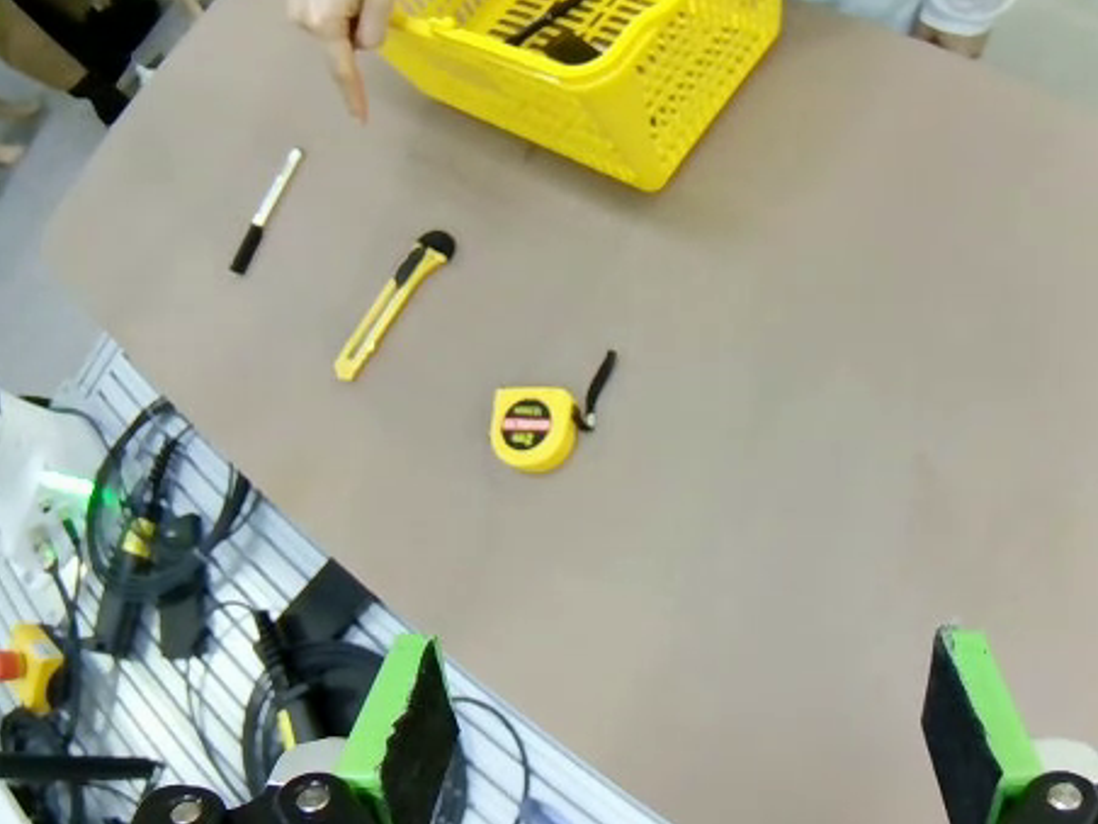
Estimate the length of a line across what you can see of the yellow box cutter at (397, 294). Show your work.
True size ≈ 14.4 cm
Edges: (335, 372), (446, 234)
Apparent size = √((446 - 335)² + (372 - 234)²) = 177 px
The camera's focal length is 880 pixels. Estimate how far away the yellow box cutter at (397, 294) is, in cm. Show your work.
Depth = focal length × true size / apparent size = 880 × 14.4 / 177 = 71.6 cm
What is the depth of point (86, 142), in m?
2.401
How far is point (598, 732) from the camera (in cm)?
54.0
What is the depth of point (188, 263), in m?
0.777
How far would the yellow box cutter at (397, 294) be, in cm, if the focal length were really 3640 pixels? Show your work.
Depth = focal length × true size / apparent size = 3640 × 14.4 / 177 = 296.1 cm
